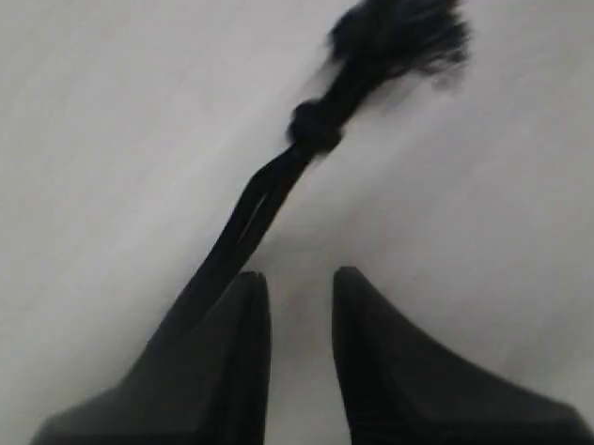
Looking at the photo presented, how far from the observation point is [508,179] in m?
0.168

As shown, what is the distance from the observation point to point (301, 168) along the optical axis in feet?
0.578

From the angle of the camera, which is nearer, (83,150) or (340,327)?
(340,327)

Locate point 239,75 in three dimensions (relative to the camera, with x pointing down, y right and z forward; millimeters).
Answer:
(-56, -22, 175)

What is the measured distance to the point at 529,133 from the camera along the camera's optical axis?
165mm

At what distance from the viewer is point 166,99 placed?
17.7 centimetres

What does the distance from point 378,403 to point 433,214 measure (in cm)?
11.7

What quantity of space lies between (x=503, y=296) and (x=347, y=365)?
0.322 feet

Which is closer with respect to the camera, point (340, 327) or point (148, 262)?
point (340, 327)

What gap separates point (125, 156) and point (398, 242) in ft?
0.365

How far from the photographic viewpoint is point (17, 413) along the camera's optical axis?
193 mm

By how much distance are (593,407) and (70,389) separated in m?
0.201

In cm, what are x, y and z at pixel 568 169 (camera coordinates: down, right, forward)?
(-1.9, 9.6, 16.5)

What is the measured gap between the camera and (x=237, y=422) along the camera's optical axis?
77mm

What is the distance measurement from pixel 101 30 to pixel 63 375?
13.8cm

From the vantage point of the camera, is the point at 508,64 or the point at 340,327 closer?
the point at 340,327

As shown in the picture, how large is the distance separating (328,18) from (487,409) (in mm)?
151

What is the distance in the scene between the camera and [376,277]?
0.593ft

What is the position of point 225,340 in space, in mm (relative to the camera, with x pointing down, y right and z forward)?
(20, -12, 81)

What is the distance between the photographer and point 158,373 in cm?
7.0

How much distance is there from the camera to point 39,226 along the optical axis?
0.185 metres
